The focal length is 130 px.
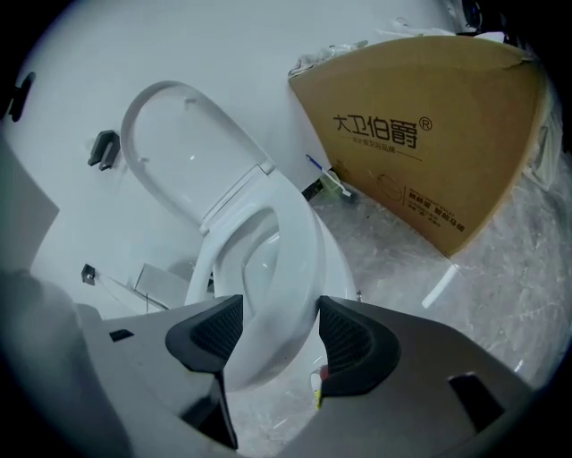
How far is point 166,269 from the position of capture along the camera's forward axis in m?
0.809

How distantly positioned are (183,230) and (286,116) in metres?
0.844

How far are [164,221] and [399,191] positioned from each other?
1.141 m

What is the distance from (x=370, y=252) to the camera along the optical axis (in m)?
0.527

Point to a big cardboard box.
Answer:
[430, 133]

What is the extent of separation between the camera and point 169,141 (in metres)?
0.318

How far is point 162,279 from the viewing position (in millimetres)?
566

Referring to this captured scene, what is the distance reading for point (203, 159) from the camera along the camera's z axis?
384 mm

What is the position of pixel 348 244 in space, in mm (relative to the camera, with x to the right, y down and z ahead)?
(304, 75, 611)

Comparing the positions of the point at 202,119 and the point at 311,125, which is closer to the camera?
the point at 202,119

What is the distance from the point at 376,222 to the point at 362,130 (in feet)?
1.334

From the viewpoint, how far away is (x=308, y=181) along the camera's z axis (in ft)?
2.731

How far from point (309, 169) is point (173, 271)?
1217 mm

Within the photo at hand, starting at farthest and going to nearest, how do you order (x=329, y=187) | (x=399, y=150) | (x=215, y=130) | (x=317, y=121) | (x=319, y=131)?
(x=329, y=187) → (x=319, y=131) → (x=317, y=121) → (x=215, y=130) → (x=399, y=150)

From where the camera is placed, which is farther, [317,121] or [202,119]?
[317,121]

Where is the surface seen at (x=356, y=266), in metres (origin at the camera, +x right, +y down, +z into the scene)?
(0.312, 0.162, 0.539)

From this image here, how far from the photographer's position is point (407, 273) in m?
0.399

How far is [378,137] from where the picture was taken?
32.8 centimetres
